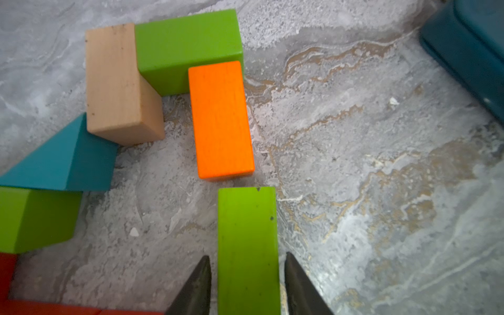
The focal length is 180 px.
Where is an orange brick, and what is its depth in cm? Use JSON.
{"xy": [220, 120], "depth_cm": 9.4}
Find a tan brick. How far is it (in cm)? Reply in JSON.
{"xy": [114, 81], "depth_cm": 9.6}
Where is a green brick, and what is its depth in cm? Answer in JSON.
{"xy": [247, 239], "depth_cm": 8.7}
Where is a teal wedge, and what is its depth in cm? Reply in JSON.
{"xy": [62, 161], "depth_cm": 9.0}
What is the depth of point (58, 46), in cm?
13.0
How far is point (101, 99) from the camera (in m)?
0.094
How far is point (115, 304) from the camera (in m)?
0.107
